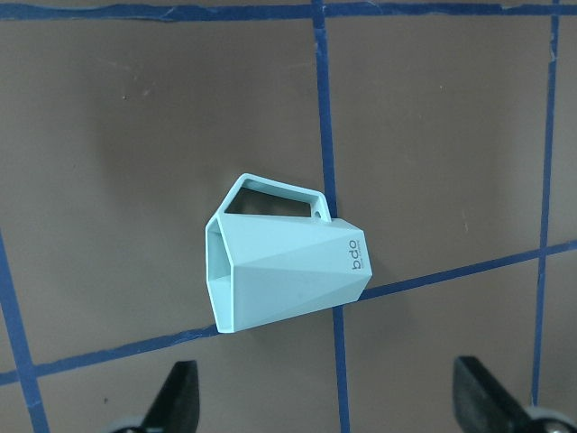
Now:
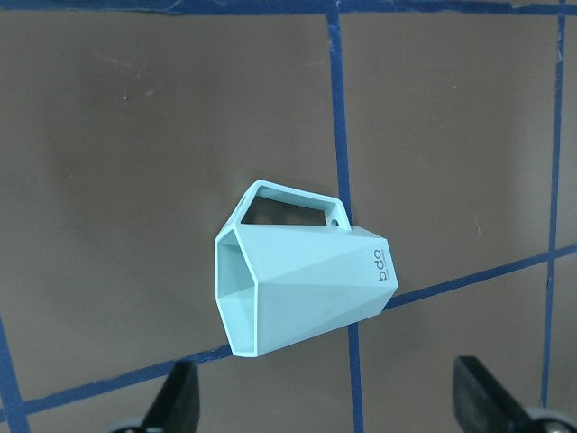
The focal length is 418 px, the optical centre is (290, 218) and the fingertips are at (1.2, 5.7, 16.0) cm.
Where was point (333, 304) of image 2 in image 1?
[306, 289]
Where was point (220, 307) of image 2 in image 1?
[209, 289]
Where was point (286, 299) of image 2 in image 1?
[257, 282]
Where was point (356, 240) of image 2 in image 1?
[333, 231]
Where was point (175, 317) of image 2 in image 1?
[169, 296]
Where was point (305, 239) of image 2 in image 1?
[283, 228]
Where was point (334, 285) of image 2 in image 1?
[306, 271]
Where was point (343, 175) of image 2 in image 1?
[329, 170]
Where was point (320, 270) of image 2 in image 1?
[292, 257]
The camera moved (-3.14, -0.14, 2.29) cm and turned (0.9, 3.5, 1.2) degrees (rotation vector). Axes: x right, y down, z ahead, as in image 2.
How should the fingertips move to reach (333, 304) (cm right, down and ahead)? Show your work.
In image 1: (306, 289)
Lens distortion: small
Corrected for the turn = (306, 289) rotated by (-0.9, -3.5, -1.2) degrees = (282, 296)
Disparity in x = 282 - 333 = -51 px
Pixels from centre = 282 - 290 = -8 px
Depth = (focal length * move right - pixels from centre * move ahead) / disparity = (418 * (-3.14) - (-8) * 2.29) / (-51) = (-1312.52 - (-18.32)) / (-51) = -1294.2 / (-51) = 25.4 cm
Right of the camera = (x - centre x) * depth / focal length = (333 - 290) * 25.4 / 418 = 2.6 cm
Down from the camera = (y - centre y) * depth / focal length = (304 - 218) * 25.4 / 418 = 5.2 cm
Offset = (right, down, depth) - fingertips = (2.6, 5.2, 25.4) - (1.2, 5.7, 16.0) = (1.4, -0.5, 9.4) cm
Is that point where the fingertips would close? no
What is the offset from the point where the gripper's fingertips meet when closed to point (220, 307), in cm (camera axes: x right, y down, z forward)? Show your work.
In image 1: (209, 289)
Lens distortion: small
Corrected for the turn = (209, 289) rotated by (-0.9, -3.5, -1.2) degrees = (183, 299)
Disparity in x = 183 - 220 = -37 px
Pixels from centre = 183 - 290 = -107 px
Depth = (focal length * move right - pixels from centre * move ahead) / disparity = (418 * (-3.14) - (-107) * 2.29) / (-37) = (-1312.52 - (-245.03)) / (-37) = -1067.49 / (-37) = 28.9 cm
Right of the camera = (x - centre x) * depth / focal length = (220 - 290) * 28.9 / 418 = -4.8 cm
Down from the camera = (y - centre y) * depth / focal length = (307 - 218) * 28.9 / 418 = 6.2 cm
Offset = (right, down, depth) - fingertips = (-4.8, 6.2, 28.9) - (1.2, 5.7, 16.0) = (-6.0, 0.5, 12.9) cm
Is that point where the fingertips would close? no
